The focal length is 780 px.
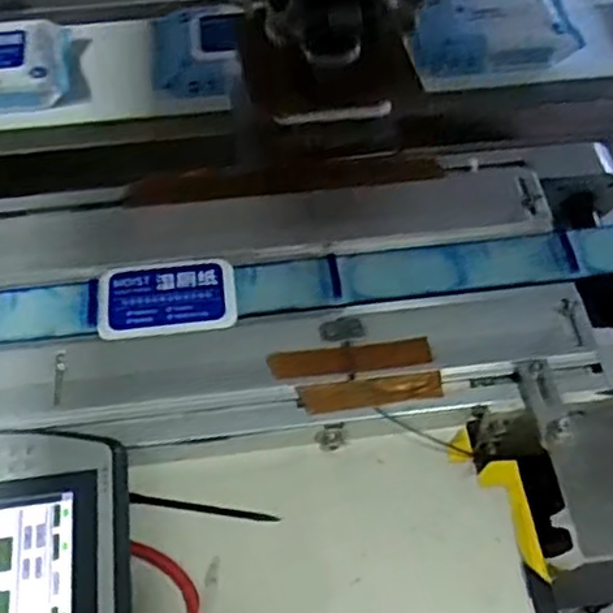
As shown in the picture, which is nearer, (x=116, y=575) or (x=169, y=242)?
(x=116, y=575)

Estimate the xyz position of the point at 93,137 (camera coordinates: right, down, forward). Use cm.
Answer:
(-21.8, -17.2, 80.6)

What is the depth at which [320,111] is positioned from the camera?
71.7cm

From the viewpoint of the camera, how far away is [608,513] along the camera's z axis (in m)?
0.53

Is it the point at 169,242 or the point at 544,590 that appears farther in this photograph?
the point at 169,242

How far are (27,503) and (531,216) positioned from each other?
0.47 metres

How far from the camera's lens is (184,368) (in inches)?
23.93

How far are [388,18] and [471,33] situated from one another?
0.555ft

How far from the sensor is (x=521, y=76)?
84.4cm

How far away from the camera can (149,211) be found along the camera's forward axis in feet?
2.35

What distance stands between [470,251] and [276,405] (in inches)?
8.26

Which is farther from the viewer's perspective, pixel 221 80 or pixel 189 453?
pixel 221 80

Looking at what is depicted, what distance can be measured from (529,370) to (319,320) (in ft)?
0.54

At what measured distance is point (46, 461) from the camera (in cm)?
53.4

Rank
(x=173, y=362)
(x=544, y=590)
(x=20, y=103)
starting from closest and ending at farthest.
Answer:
(x=544, y=590)
(x=173, y=362)
(x=20, y=103)

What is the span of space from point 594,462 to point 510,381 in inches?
3.51

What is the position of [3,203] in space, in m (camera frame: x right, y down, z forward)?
(-0.277, -0.094, 0.719)

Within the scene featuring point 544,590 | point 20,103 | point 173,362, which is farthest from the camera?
point 20,103

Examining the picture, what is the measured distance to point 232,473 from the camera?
23.00 inches

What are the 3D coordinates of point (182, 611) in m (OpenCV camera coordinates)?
(-0.086, 0.211, 0.535)

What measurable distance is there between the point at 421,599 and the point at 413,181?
14.80 inches

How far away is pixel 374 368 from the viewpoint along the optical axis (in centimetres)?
61.1

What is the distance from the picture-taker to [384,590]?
55.8cm
